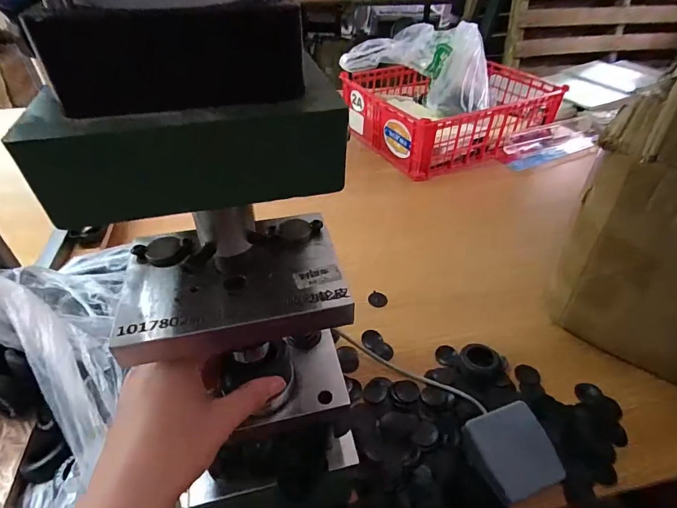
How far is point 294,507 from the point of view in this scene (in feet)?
1.214

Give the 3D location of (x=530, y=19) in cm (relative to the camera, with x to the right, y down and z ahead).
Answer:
(83.1, -101.2, 172.0)

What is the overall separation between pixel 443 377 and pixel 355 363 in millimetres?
113

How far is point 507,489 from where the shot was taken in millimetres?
393

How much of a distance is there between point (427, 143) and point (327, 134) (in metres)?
0.693

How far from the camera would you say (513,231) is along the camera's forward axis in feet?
2.381

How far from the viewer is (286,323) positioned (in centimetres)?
24.3

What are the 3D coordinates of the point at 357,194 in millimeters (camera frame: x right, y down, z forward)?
(37, -117, 790)

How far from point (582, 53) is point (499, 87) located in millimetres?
1145

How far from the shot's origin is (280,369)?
0.305 metres

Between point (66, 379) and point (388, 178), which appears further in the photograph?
point (388, 178)

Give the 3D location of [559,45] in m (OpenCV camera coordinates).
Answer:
(0.995, -0.934, 1.787)

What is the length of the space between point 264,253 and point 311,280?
38 millimetres

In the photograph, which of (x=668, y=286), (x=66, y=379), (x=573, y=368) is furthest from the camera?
(x=668, y=286)

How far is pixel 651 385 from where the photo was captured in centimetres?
47.8

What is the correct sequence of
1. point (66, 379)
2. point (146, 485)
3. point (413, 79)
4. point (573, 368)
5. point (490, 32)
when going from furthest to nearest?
1. point (490, 32)
2. point (413, 79)
3. point (573, 368)
4. point (66, 379)
5. point (146, 485)

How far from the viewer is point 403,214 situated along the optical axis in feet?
2.562

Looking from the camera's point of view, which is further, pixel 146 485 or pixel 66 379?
pixel 66 379

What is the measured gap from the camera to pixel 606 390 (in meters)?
0.494

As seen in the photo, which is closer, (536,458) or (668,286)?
(536,458)

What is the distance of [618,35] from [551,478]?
211.6 centimetres

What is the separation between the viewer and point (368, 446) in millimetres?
431
